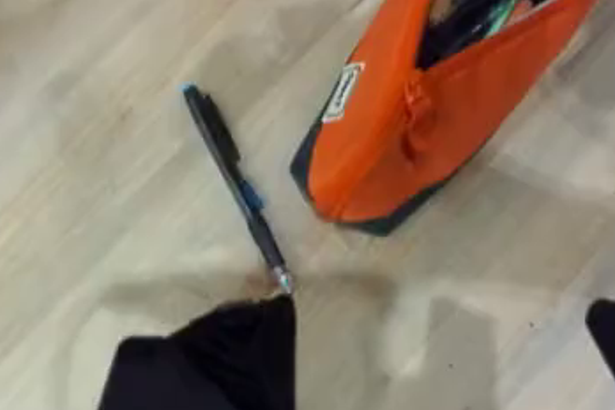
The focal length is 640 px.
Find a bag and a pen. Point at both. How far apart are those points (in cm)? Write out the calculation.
Bag: pixel (410, 119), depth ≈ 32.2 cm
Pen: pixel (202, 106), depth ≈ 40.3 cm
Gap in the image plane ≈ 11.9 cm
Depth gap = 40.3 − 32.2 = 8.1 cm
Total distance = √(gap in the image plane² + depth gap²) = √(11.9² + 8.1²) = 14.4 cm
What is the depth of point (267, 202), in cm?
40.7
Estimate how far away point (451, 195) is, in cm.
41.6
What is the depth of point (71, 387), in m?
0.385
